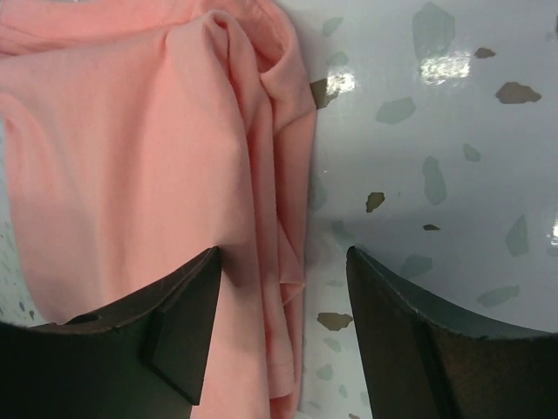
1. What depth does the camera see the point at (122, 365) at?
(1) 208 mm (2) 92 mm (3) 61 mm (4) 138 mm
3
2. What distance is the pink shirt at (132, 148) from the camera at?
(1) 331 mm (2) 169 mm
2
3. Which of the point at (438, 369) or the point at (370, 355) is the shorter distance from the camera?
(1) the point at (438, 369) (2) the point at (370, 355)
1
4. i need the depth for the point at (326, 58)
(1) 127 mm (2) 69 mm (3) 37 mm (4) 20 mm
1
